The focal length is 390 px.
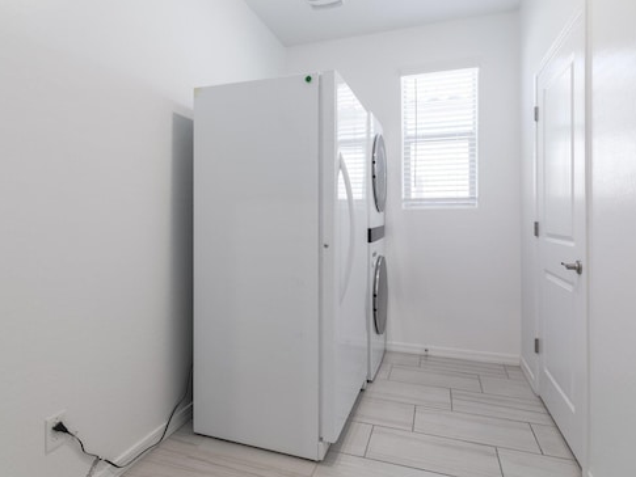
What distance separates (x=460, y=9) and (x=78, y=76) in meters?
2.66

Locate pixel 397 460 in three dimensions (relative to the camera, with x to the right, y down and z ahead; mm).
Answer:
(359, 1009, 1791)

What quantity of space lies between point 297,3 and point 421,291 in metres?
2.36

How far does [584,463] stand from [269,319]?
144 centimetres

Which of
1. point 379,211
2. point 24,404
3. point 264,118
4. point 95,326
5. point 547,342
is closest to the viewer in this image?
point 24,404

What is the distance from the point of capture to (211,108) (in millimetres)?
1851

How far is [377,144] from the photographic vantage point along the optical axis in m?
2.53

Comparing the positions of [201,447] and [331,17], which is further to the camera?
[331,17]

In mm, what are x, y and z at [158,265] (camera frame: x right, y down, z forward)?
(-784, 130, 1845)

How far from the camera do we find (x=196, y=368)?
1.92 meters

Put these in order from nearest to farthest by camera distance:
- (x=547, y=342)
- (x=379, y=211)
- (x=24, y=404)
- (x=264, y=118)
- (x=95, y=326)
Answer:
1. (x=24, y=404)
2. (x=95, y=326)
3. (x=264, y=118)
4. (x=547, y=342)
5. (x=379, y=211)

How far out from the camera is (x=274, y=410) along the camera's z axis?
5.90 ft

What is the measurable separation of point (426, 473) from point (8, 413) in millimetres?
1604

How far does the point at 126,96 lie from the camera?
1.61 metres

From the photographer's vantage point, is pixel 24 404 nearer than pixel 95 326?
Yes

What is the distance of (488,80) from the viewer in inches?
117

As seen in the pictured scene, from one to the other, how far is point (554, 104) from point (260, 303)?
1822 millimetres

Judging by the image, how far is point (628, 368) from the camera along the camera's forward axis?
1314 millimetres

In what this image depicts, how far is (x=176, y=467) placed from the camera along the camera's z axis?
1.69 meters

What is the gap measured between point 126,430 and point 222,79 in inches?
79.4

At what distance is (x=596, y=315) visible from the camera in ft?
5.19

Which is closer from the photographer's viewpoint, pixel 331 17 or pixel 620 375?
pixel 620 375

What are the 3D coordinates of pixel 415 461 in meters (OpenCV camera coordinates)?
(0.43, 1.01, 1.79)
